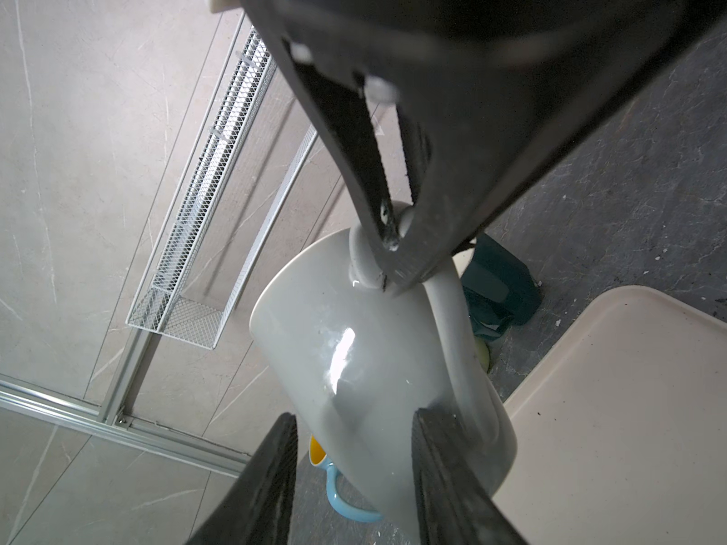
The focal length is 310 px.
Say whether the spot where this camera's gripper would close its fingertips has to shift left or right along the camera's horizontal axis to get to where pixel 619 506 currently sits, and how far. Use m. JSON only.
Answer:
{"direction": "right", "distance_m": 0.175}

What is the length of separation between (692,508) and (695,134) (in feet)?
0.887

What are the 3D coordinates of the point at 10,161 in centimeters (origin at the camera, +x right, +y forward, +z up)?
(-56.7, 46.6, 16.7)

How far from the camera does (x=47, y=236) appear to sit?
51.8 cm

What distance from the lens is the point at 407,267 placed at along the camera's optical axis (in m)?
0.087

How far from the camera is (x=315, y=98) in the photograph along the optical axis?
0.066m

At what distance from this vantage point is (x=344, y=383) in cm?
11.9

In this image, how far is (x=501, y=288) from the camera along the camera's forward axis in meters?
0.336

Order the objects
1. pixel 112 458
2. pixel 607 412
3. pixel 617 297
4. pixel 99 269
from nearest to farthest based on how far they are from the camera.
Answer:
pixel 607 412
pixel 617 297
pixel 99 269
pixel 112 458

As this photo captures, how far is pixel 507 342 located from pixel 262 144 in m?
0.463

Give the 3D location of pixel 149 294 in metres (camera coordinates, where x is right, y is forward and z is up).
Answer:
(-0.377, 0.527, -0.036)

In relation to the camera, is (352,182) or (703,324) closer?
(352,182)

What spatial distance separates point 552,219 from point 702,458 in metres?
0.239

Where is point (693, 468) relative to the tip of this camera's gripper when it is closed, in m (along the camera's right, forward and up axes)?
(0.202, 0.099, -0.064)

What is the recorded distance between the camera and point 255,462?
77 mm

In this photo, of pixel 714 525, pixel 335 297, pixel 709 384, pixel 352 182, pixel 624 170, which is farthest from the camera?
pixel 624 170

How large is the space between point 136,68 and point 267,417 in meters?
0.685

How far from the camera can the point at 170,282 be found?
541mm

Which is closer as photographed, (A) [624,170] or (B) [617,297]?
(B) [617,297]

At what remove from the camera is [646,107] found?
1.039ft

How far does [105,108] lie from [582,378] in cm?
70.5

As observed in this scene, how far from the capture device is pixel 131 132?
479mm

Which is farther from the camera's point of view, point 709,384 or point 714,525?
point 709,384

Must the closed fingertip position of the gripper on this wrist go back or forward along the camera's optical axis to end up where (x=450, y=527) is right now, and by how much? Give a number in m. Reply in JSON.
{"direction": "back", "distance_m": 0.026}

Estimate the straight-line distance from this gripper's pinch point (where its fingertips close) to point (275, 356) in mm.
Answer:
53

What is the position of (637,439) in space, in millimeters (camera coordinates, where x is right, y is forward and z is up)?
(190, 223, -108)
